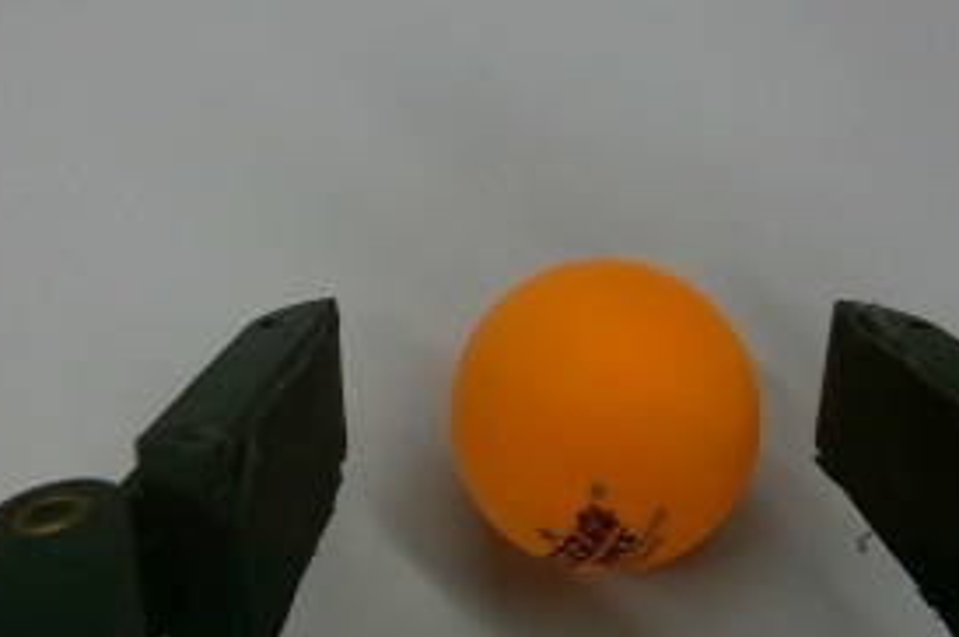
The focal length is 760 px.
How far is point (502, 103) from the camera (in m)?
0.146
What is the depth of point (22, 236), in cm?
13.3
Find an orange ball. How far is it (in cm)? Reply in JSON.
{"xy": [603, 411], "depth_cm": 8.2}
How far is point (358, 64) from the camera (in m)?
0.149
